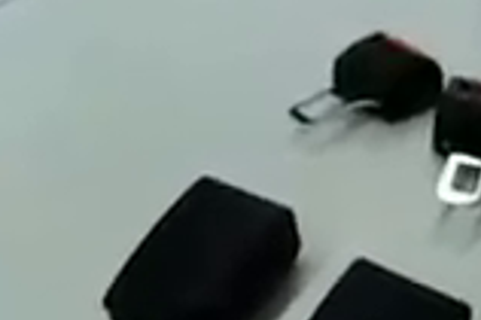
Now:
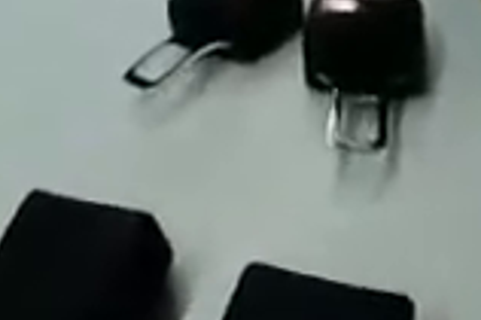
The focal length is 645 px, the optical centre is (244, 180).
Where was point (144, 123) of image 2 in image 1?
[299, 151]
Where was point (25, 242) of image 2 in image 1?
[190, 211]
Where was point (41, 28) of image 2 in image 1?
[223, 59]
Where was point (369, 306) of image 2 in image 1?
[440, 307]
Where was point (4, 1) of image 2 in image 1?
[194, 30]
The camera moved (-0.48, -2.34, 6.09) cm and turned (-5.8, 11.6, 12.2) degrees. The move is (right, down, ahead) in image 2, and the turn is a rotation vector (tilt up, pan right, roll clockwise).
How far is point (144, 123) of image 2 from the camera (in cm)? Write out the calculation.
In image 1: (299, 151)
Lens distortion: small
Without the rotation = (299, 151) rotated by (5.8, -11.6, -12.2) degrees = (154, 88)
Disparity in y = 88 - 123 = -35 px
Pixels from centre = 88 - 180 = -92 px
Depth = (focal length × move down - pixels from centre × move ahead) / disparity = (645 × (-2.34) - (-92) × 6.09) / (-35) = (-1509.3 - (-560.28)) / (-35) = -949.02 / (-35) = 27.1 cm
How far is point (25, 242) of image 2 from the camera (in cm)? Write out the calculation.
In image 1: (190, 211)
Lens distortion: too large to triangulate
Estimated depth ≈ 19.8 cm
